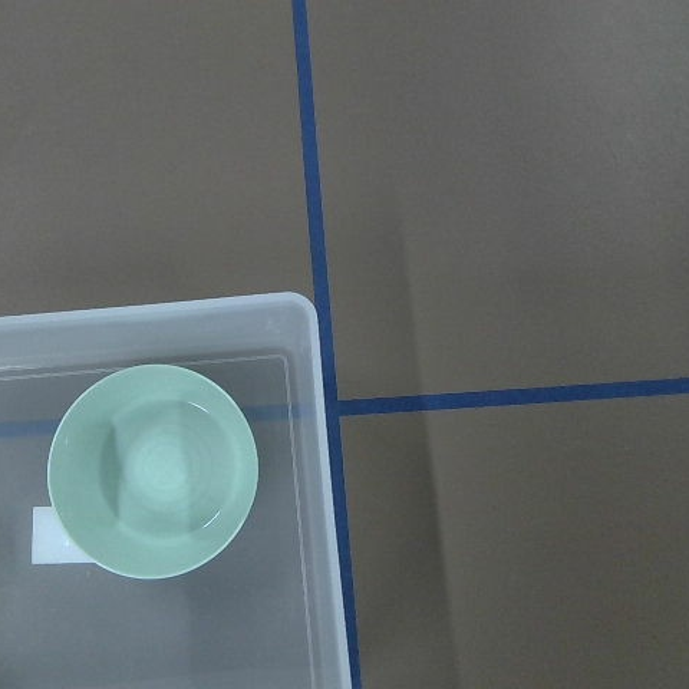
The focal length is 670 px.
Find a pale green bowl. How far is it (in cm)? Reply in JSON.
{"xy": [151, 458], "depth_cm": 42.1}
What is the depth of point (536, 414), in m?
0.419
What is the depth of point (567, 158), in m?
0.445
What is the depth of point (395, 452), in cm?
41.9
